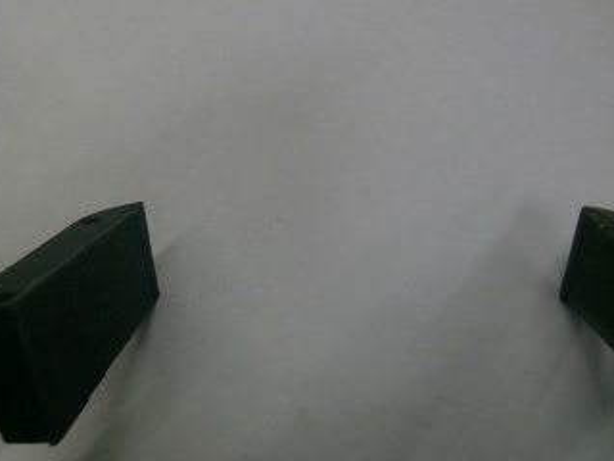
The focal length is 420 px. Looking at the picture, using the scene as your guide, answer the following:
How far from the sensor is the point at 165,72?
124 mm

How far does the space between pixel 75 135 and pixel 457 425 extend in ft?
0.389

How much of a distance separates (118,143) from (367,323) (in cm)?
8.1

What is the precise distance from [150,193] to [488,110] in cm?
9.5

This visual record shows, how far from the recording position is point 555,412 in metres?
0.084

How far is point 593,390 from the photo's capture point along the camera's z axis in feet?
0.279

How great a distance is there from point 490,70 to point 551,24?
30mm

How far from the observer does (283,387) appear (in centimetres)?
8.8

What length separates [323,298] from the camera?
0.314 feet

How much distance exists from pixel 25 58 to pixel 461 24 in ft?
0.435

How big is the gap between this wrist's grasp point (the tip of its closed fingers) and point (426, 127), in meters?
0.035

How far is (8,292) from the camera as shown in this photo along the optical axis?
0.180 ft

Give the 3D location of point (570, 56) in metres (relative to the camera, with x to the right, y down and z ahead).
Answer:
(0.082, -0.054, 0.123)

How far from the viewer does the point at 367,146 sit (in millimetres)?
112

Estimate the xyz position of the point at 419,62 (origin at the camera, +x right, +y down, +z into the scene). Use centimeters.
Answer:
(3.4, -5.1, 12.3)

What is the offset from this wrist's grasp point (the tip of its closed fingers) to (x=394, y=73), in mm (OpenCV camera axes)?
(9, -48, 11)

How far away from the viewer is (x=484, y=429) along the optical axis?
0.083 m

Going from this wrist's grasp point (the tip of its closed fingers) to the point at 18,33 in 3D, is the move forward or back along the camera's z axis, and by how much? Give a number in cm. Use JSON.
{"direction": "forward", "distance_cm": 2.0}

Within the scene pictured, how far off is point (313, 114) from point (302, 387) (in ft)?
0.235

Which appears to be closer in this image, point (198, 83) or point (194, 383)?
point (194, 383)

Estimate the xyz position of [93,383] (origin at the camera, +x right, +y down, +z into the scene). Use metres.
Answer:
(-0.034, 0.024, 0.067)

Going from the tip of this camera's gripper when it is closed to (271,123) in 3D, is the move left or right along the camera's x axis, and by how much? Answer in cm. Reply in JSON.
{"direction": "left", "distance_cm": 2.6}

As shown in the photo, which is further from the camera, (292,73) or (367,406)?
(292,73)

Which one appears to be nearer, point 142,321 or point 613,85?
point 142,321

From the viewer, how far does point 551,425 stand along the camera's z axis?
8.3 cm
